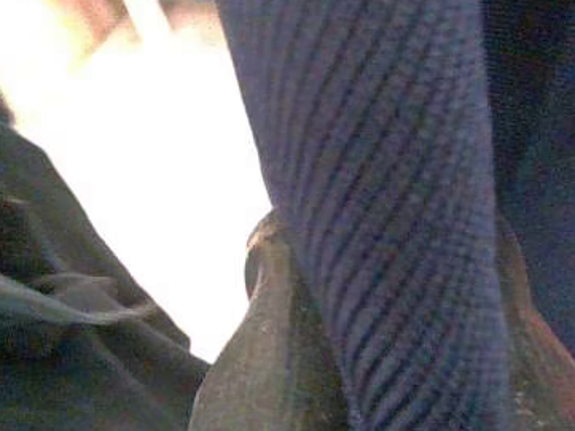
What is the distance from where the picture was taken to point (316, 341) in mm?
63

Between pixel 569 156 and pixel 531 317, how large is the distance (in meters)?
0.037

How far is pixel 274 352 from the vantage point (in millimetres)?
62

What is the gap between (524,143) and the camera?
95 mm

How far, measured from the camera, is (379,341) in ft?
0.179

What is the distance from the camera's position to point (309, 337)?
2.47 inches

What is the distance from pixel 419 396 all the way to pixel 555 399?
0.015 metres

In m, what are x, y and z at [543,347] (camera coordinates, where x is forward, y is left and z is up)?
(0.064, -0.026, -0.014)

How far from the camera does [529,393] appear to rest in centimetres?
5.9

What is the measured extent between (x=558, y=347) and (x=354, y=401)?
25 mm

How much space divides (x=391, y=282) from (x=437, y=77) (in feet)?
0.058

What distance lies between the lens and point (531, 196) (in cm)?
9.9

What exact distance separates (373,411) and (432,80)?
0.029m

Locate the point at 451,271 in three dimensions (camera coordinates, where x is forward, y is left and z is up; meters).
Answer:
(0.053, -0.014, -0.005)

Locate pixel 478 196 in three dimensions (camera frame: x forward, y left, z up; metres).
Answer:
(0.054, -0.017, 0.002)

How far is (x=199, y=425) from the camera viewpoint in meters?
0.062

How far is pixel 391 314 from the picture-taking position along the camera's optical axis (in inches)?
2.13
